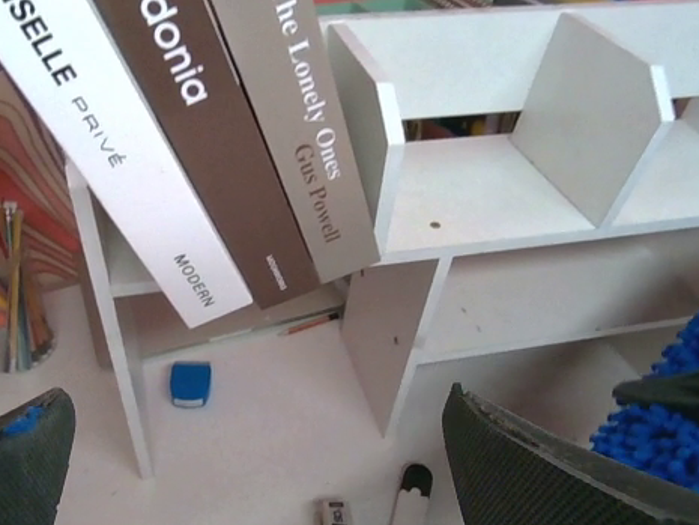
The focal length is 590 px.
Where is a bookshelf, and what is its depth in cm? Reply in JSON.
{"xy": [576, 226], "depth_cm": 45.2}
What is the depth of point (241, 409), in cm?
62.9
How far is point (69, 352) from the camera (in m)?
0.679
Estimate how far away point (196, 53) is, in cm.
25.3
